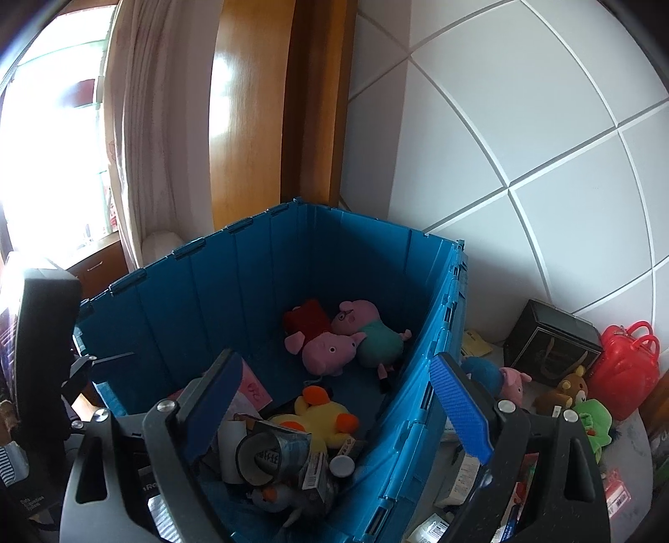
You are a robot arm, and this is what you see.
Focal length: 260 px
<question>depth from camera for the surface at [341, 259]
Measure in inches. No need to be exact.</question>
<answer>Around 25in.</answer>
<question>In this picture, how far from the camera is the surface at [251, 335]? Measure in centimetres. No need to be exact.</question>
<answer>Around 55cm.</answer>
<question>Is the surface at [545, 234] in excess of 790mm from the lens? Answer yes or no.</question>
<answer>No.</answer>
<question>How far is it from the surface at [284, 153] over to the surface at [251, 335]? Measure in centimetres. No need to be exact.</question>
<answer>Around 45cm.</answer>
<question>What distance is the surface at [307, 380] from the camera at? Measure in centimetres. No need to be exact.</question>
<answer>Around 52cm.</answer>
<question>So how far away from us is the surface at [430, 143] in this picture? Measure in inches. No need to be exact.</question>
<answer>Around 21in.</answer>
